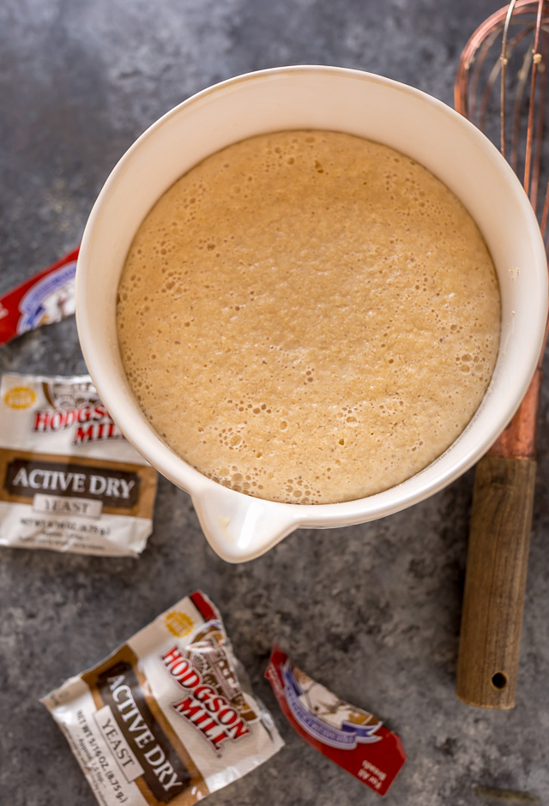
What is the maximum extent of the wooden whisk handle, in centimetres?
11.3 cm.

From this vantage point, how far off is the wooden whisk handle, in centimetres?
44.1 cm.

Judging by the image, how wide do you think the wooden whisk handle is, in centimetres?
2.6 cm.

